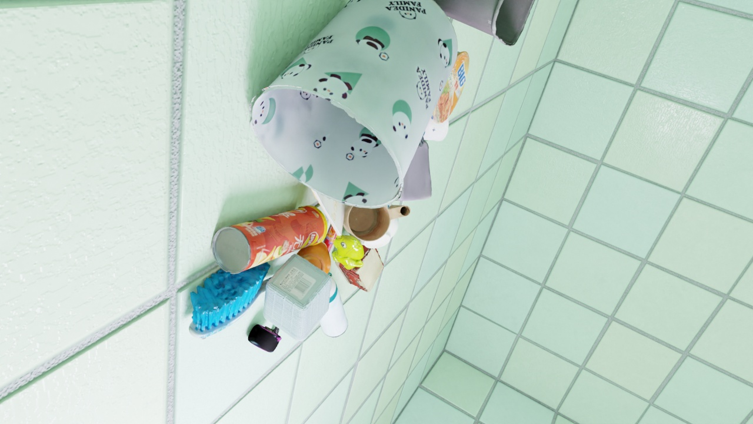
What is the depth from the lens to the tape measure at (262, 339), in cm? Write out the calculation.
Edges: (251, 329), (278, 343)
True size parallel to the image plane ~ 5.8 cm
Apparent size = sqrt((278 - 251)**2 + (343 - 329)**2) = 30 px
Focal length ~ 540 px
Distance = focal length * true size / apparent size = 540 * 5.8 / 30 = 104.4 cm
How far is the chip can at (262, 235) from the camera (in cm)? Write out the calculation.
Edges: (213, 255), (327, 224)
True size parallel to the image plane ~ 18.8 cm
Apparent size = sqrt((327 - 213)**2 + (255 - 224)**2) = 118 px
Distance = focal length * true size / apparent size = 540 * 18.8 / 118 = 86.0 cm
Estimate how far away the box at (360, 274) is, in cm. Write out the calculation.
Edges: (347, 280), (382, 261)
True size parallel to the image plane ~ 9.6 cm
Apparent size = sqrt((382 - 347)**2 + (280 - 261)**2) = 40 px
Distance = focal length * true size / apparent size = 540 * 9.6 / 40 = 129.6 cm
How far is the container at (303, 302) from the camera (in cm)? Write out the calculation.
Edges: (317, 267), (277, 328)
True size parallel to the image plane ~ 12.0 cm
Apparent size = sqrt((317 - 277)**2 + (328 - 267)**2) = 73 px
Distance = focal length * true size / apparent size = 540 * 12.0 / 73 = 88.8 cm
